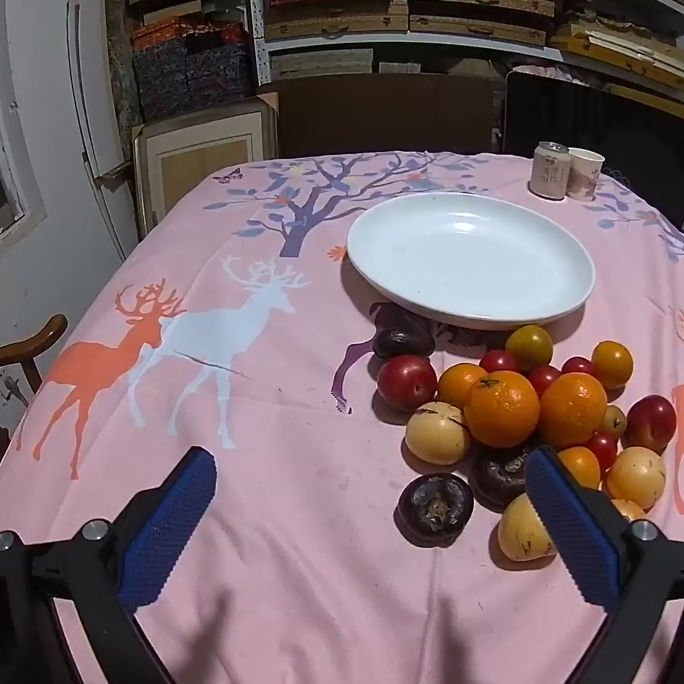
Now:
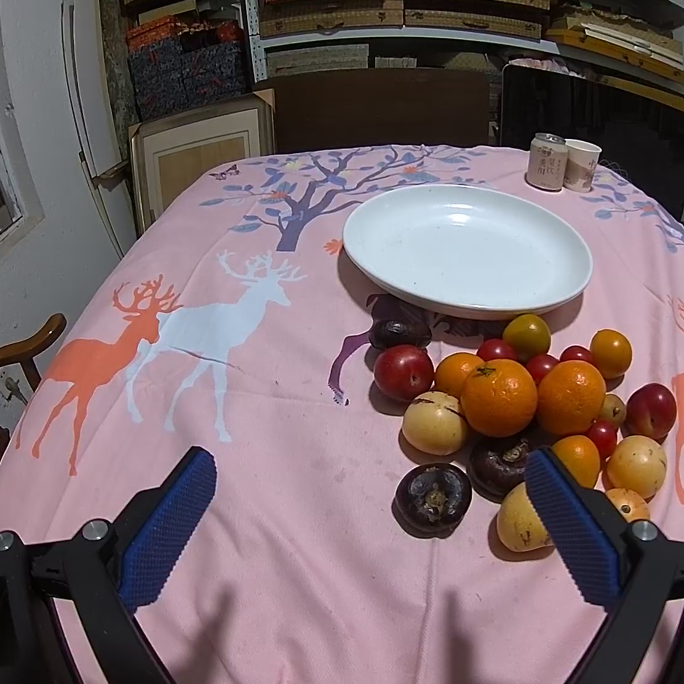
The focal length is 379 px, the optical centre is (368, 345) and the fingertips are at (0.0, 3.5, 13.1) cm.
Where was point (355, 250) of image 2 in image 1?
[359, 258]
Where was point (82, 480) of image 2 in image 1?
[83, 483]
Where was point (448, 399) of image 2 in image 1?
[451, 410]
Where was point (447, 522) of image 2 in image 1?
[449, 531]
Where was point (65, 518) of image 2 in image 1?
[66, 520]
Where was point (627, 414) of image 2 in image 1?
[628, 426]
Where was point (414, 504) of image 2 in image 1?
[416, 513]
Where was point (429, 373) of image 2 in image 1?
[432, 383]
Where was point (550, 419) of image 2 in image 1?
[552, 431]
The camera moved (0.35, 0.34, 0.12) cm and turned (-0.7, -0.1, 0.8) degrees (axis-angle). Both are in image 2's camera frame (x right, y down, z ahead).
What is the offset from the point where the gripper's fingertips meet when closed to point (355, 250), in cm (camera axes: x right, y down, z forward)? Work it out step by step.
Match in image 1: (359, 258)
Lens distortion: small
Without the rotation = (359, 258) rotated by (0.7, 0.1, -0.8) degrees = (358, 253)
Parallax in x = 358 − 355 = 3 px, too small to triangulate
Estimated depth ≈ 35.1 cm
Right of the camera ≈ -1.2 cm
Down from the camera ≈ -9.0 cm
From the fingertips = (right, down, depth) − fingertips = (-1.2, -9.0, 35.1) − (0.0, 3.5, 13.1) = (-1.2, -12.5, 22.0) cm
Between the fingers? no
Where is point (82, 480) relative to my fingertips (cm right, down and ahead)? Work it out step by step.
Match in image 1: (83, 483)
Lens distortion: too large to triangulate
Estimated depth ≈ 19.7 cm
Right of the camera ≈ -20.1 cm
Down from the camera ≈ 9.5 cm
From the fingertips = (right, down, depth) − fingertips = (-20.1, 9.5, 19.7) − (0.0, 3.5, 13.1) = (-20.1, 6.0, 6.6) cm
Between the fingers? no
